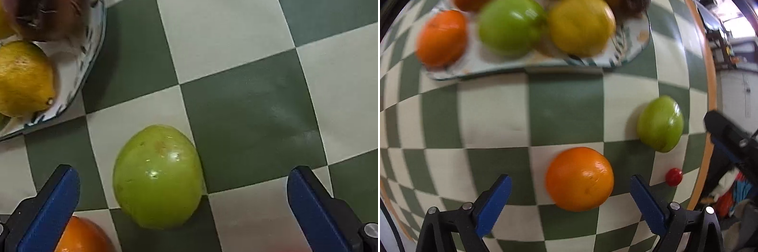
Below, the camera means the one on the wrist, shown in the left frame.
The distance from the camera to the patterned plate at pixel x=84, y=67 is 19.8 centimeters.
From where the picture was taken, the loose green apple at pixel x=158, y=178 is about 15.2 centimeters away.
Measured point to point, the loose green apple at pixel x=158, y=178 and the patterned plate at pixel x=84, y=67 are 9.5 centimeters apart.
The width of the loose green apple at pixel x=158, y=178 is 5.3 centimeters.
